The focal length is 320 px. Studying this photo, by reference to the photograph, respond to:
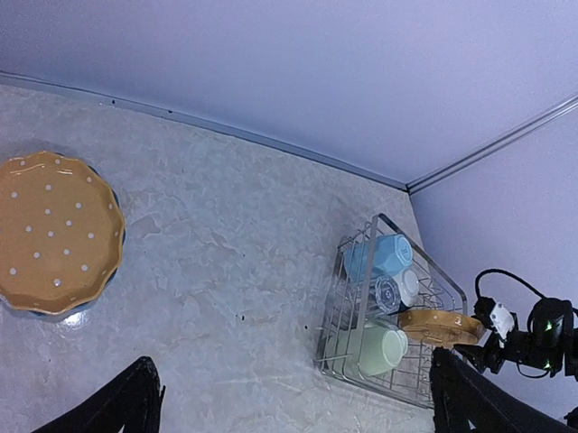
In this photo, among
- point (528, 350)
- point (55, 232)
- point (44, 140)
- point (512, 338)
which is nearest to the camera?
point (55, 232)

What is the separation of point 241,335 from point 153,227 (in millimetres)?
194

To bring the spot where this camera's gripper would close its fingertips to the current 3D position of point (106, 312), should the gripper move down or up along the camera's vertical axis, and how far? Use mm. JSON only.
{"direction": "down", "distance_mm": 62}

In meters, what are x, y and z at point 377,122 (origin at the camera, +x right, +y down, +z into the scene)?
(0.190, -0.207, 0.660)

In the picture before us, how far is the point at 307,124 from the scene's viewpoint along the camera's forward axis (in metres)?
0.63

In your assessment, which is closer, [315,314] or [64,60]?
[64,60]

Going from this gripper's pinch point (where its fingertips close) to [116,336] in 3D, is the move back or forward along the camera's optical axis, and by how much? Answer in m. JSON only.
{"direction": "forward", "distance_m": 0.227}

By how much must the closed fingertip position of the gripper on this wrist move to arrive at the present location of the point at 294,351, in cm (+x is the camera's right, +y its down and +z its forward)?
(0.6, 16.2, 38.1)

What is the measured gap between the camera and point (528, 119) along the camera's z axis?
0.70 m

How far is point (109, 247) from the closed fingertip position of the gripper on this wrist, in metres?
0.32

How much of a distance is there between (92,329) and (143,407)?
0.30 m

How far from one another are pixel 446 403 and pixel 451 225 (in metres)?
0.94

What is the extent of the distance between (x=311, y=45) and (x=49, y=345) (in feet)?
1.75

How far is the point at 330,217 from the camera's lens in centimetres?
65.8

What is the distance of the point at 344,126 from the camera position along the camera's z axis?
0.66 metres

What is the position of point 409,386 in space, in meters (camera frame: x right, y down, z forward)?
(0.271, 0.385, 0.620)

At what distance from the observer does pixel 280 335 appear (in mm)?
471

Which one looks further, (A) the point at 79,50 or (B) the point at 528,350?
(B) the point at 528,350

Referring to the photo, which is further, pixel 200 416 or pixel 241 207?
pixel 241 207

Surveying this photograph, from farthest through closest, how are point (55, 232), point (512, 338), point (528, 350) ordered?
point (512, 338)
point (528, 350)
point (55, 232)

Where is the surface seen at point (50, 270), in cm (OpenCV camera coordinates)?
(-25.8, 5.7, 27.2)

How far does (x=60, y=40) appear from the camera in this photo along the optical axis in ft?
1.03

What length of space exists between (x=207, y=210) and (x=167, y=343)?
0.672 ft

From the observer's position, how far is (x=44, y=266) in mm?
270

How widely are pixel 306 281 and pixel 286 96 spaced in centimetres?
33.1

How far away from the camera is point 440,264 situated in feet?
3.00

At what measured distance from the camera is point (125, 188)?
0.40 metres
